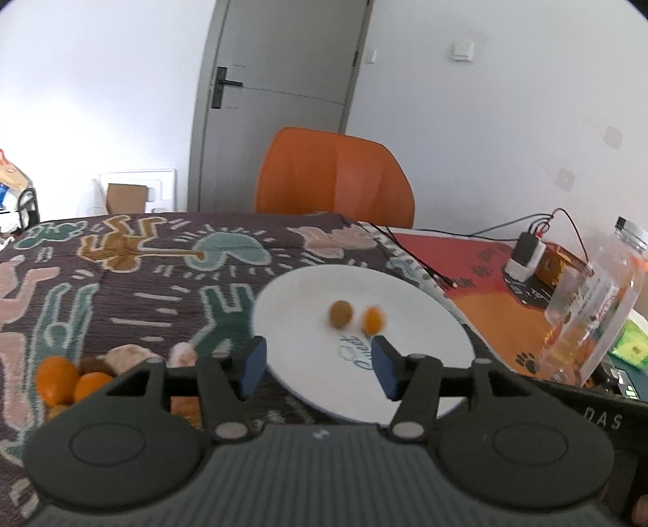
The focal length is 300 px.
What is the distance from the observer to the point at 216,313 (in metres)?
0.286

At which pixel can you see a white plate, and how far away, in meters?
[308, 296], 0.309 meters

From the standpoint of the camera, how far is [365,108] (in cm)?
148.8

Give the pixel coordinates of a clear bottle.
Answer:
(595,309)

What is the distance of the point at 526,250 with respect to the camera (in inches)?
21.40

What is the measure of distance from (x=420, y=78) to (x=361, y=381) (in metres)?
1.313

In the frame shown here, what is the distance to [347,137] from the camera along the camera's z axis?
850 millimetres

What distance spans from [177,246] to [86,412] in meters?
0.359

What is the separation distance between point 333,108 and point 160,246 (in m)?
1.578

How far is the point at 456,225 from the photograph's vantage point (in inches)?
39.89

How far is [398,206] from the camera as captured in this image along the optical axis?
0.851 m

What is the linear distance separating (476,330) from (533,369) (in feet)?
0.338

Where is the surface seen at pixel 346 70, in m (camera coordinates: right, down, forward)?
(0.157, -1.184, 1.499)

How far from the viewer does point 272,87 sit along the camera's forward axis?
4.661 ft

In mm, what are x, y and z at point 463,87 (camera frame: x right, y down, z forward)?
(534, -684, 880)

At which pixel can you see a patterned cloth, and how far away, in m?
(133, 276), 0.303 m

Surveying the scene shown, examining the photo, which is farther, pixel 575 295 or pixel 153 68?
pixel 153 68

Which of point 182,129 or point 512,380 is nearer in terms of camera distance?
point 512,380

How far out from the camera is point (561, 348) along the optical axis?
0.276 m

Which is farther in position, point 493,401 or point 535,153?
point 535,153

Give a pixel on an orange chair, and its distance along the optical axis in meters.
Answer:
(335,178), 0.839 meters
